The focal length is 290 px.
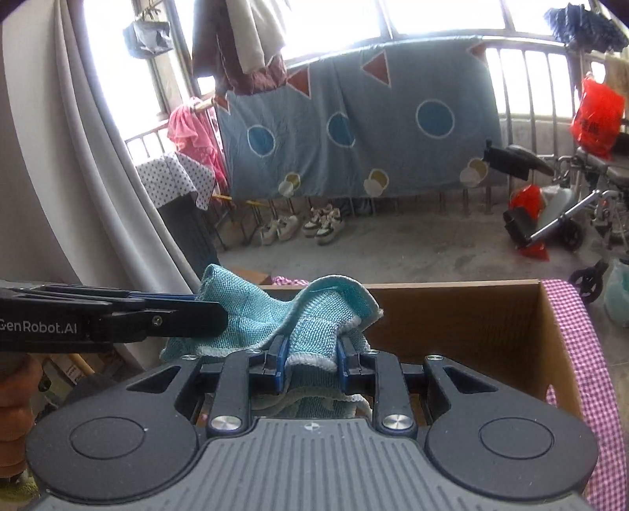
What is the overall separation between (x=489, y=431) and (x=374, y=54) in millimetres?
1583

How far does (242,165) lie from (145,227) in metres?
0.968

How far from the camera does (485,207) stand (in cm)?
143.6

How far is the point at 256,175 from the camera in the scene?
71.37 inches

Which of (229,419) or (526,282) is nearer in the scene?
(229,419)

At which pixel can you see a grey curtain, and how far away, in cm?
(91, 157), 76.8 cm

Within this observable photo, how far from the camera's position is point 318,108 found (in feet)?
4.709

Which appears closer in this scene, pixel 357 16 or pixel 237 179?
pixel 357 16

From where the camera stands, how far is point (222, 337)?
15.3 centimetres

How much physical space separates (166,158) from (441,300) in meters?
1.390

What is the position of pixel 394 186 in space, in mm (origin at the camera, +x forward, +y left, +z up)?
(1548, -459, 449)

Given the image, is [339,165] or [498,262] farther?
[339,165]

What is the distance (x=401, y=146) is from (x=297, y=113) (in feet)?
1.993

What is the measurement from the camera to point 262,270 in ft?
5.109

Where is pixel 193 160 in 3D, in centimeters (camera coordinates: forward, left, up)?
(137.8, 61.3, 55.7)

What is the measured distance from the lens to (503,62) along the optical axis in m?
0.937

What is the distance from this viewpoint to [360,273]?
4.295ft

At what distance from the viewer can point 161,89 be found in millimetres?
1729
